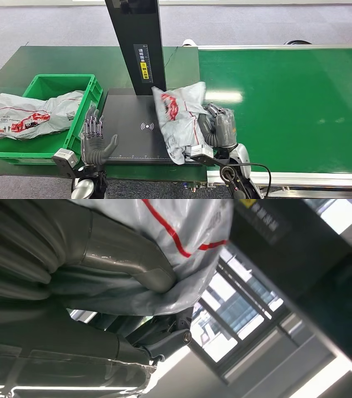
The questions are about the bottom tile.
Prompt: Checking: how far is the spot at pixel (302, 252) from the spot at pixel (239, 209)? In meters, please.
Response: Roughly 0.140 m

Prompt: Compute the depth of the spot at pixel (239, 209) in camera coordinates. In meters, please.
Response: Roughly 0.332 m

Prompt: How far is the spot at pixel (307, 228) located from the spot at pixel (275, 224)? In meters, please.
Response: Roughly 0.057 m

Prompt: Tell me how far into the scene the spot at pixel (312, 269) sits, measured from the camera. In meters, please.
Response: Roughly 0.324 m

